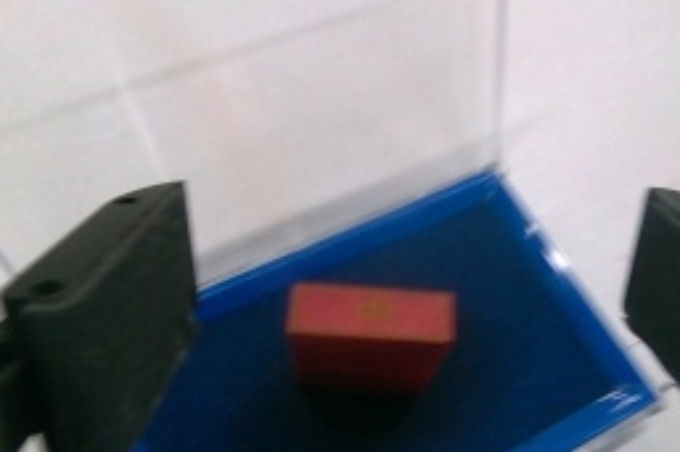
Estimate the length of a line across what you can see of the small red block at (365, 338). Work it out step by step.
Real size ~ 3.4 cm
Opposite edges: (288, 333), (452, 344)
Size in the image = sqrt((452 - 288)**2 + (344 - 333)**2) = 164 px
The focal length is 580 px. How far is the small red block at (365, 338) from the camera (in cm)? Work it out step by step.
Depth = focal length * real size / size in the image = 580 * 3.4 / 164 = 12.0 cm
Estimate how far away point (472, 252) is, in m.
0.169
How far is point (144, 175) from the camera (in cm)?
19.2
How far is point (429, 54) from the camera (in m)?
0.224
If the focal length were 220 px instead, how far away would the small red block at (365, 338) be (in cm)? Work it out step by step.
Depth = focal length * real size / size in the image = 220 * 3.4 / 164 = 4.6 cm
